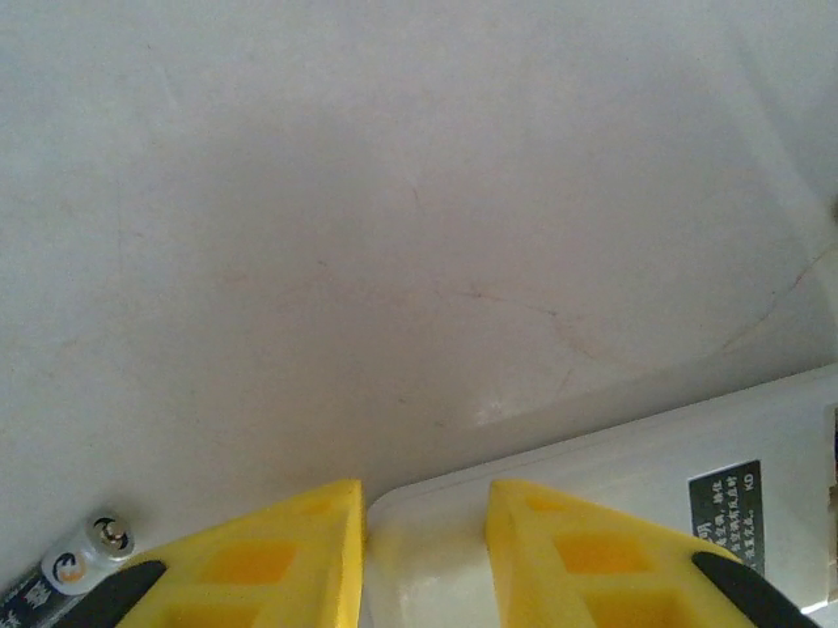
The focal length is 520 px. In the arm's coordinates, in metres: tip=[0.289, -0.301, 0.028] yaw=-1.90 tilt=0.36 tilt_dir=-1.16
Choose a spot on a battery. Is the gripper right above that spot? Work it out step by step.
Battery: pixel (92, 552)
Where the gripper would land: (420, 489)
Error right in the picture ~ -0.057 m
Error up in the picture ~ -0.001 m
Picture right, in the arm's axes = (cos(yaw), sin(yaw)) = (cos(-1.90), sin(-1.90)) = (-0.323, -0.946)
Picture up, in the arm's axes = (-sin(yaw), cos(yaw)) = (0.946, -0.323)
Move = error right * picture right + error up * picture up = -0.057 * (-0.323, -0.946) + (-0.001) * (0.946, -0.323) = (0.017, 0.054) m
Goal = tip + move = (0.289, -0.301) + (0.017, 0.054) = (0.306, -0.247) m
Length of the move = sqrt(0.017**2 + 0.054**2) = 0.057 m
Lined up (within 0.02 m)? 0.057 >= 0.02, so no
